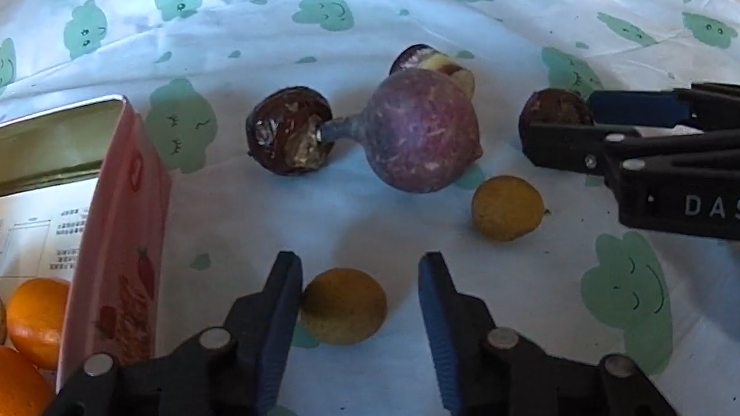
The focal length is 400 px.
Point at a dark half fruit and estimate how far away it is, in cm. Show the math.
Position in the image: (290, 130)
Edge pixels: (288, 88), (290, 175)
Size in the image = √((290 − 288)² + (175 − 88)²) = 87 px
Actual size ≈ 3.6 cm
Depth = focal length × actual size ÷ size in the image = 400 × 3.6 ÷ 87 = 16.6 cm
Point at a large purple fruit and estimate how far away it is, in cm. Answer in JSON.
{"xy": [421, 130], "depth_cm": 13.6}
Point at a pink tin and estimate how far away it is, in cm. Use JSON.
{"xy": [121, 240], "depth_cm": 11.4}
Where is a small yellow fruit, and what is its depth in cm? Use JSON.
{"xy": [344, 305], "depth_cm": 11.5}
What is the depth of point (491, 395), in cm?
6.3
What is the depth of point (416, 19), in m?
0.28
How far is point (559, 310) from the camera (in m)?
0.13
